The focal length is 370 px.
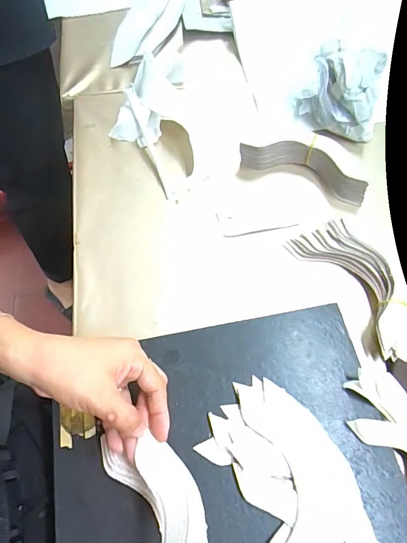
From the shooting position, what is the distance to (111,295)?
16.87 inches

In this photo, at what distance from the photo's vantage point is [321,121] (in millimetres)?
534

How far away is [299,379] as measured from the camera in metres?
0.370

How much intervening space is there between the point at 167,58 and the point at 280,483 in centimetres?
61.1

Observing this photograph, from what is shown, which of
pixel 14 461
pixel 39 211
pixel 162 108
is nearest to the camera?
pixel 14 461

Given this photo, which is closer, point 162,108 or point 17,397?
point 17,397

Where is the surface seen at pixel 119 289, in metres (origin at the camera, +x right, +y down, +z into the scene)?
(-0.097, 0.021, 0.431)

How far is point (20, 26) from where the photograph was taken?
0.591m

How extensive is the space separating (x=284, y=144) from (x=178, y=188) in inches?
5.87

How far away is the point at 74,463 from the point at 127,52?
58.3 centimetres

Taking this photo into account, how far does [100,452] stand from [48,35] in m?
0.649

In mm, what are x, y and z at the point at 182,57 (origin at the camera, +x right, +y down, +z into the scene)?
(-35, -354, 616)

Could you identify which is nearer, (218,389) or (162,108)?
(218,389)

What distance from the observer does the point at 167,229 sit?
47.2cm

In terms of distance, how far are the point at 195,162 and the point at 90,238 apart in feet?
0.560

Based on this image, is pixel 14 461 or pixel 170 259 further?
pixel 170 259

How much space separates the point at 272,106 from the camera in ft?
1.856

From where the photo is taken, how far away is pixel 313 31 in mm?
555

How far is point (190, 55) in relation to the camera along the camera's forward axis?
0.622 m

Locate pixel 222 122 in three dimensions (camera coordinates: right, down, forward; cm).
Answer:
(2.9, -22.7, 56.6)

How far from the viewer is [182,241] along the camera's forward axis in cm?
46.3

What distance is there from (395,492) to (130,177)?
1.482ft

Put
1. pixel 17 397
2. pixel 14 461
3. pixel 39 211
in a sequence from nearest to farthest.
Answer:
pixel 14 461 → pixel 17 397 → pixel 39 211
